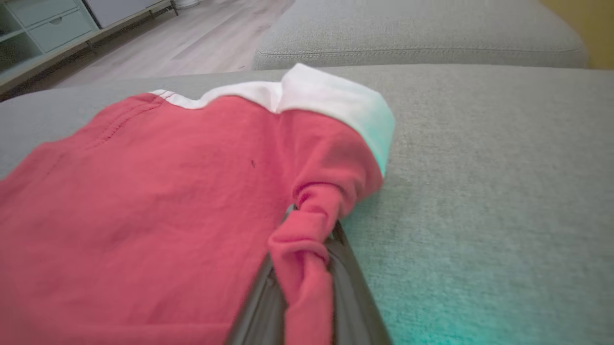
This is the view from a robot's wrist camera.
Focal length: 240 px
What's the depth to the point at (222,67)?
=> Roughly 124.4 cm.
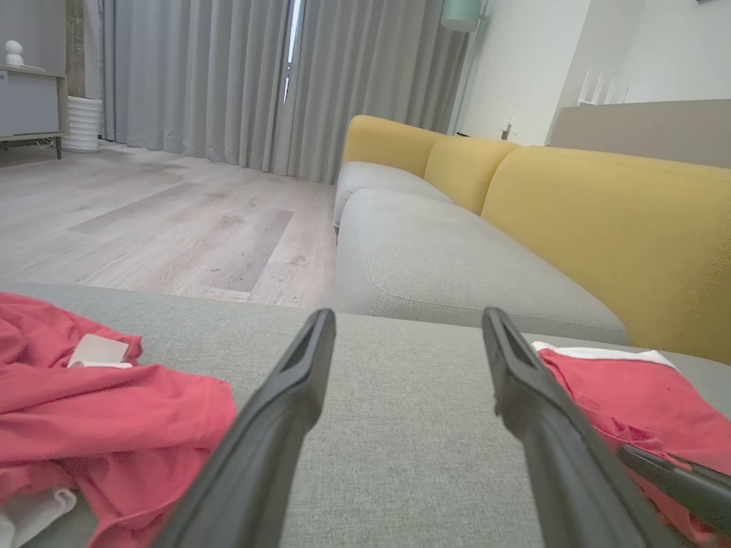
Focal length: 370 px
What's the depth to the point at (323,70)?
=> Roughly 328.8 cm.
